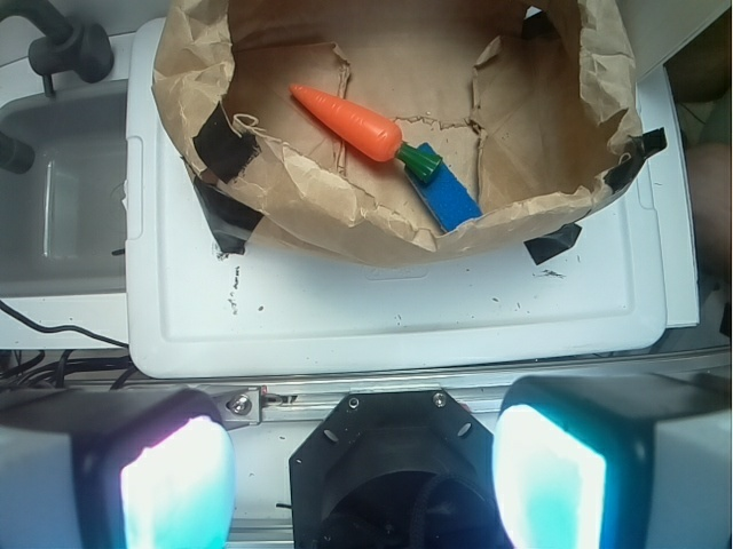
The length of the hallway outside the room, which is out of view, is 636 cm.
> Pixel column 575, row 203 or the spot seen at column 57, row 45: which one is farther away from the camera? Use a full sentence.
Given pixel column 575, row 203 and the spot seen at column 57, row 45, the farther one from the lens is the spot seen at column 57, row 45.
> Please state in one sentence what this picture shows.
The picture shows an open brown paper bag holding a toy carrot and a blue rectangular object, set on a white plastic surface beside a grey sink, with two brightly lit gripper fingers in the foreground.
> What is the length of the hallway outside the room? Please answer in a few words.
636 cm
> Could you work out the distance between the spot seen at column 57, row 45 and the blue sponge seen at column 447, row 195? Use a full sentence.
The distance of the spot seen at column 57, row 45 from the blue sponge seen at column 447, row 195 is about 334 mm.
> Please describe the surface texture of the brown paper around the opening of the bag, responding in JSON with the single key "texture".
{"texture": "crumpled"}
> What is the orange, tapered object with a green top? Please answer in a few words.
A toy carrot
